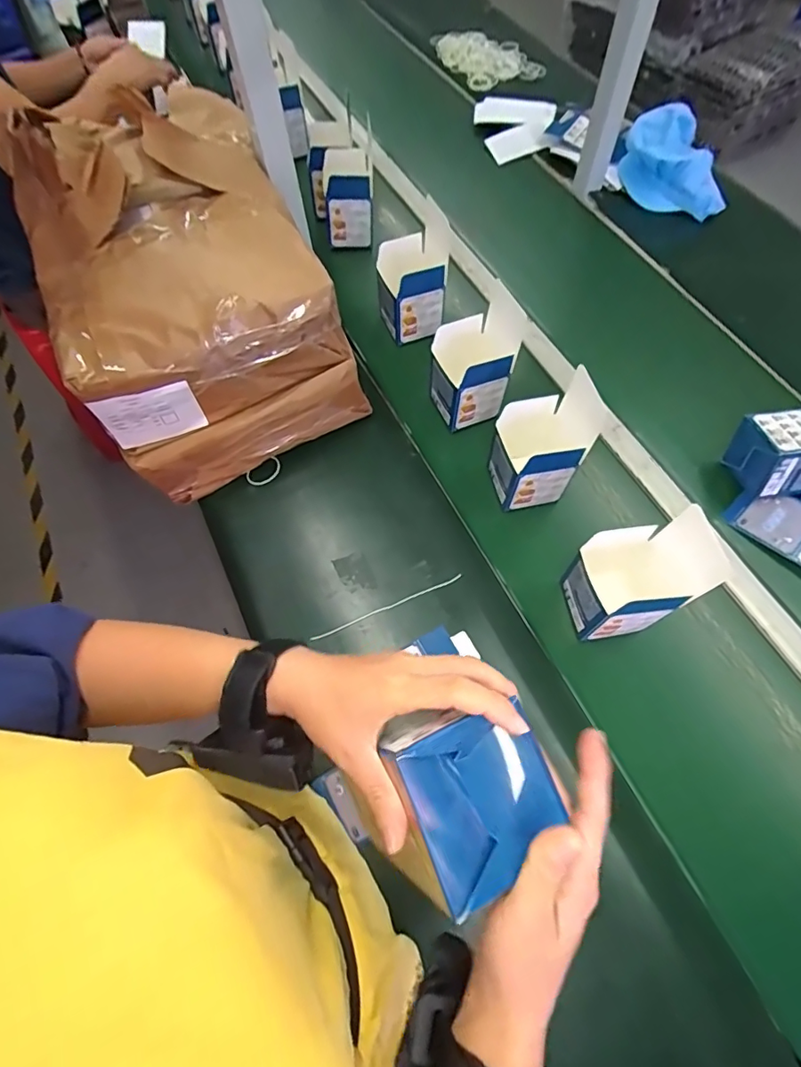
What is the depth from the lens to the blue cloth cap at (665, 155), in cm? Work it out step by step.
Edges: (672, 102), (672, 213)
Real size parallel to the image plane ≈ 20.4 cm
Apparent size = 213 − 102 = 111 px
Focal length ≈ 500 px
Distance from the camera = focal length × real size ÷ apparent size = 500 × 20.4 ÷ 111 = 91.9 cm
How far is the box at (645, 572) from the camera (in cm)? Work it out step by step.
Edges: (564, 597), (724, 550)
Real size parallel to the image plane ≈ 18.7 cm
Apparent size = √((724 − 564)² + (597 − 550)²) = 167 px
Distance from the camera = focal length × real size ÷ apparent size = 500 × 18.7 ÷ 167 = 56.0 cm
